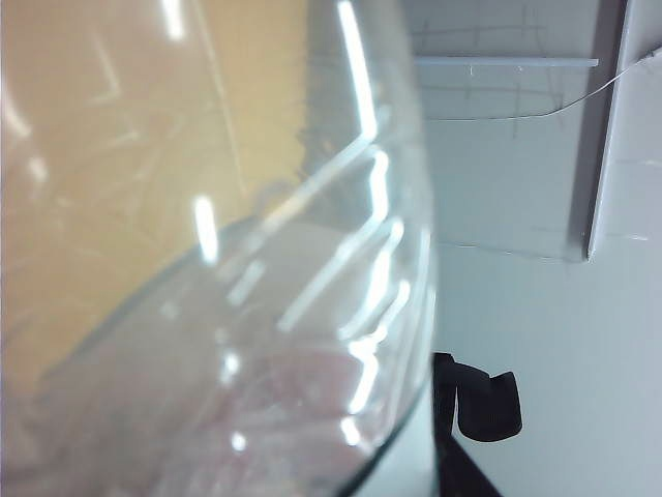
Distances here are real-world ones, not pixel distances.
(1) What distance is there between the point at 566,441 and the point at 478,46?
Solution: 1.39 m
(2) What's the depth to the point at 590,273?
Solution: 1.55 m
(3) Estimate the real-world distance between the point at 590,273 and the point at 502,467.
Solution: 0.79 m
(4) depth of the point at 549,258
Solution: 1.58 m
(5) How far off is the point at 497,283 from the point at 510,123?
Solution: 0.54 m
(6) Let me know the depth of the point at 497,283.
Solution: 1.65 m
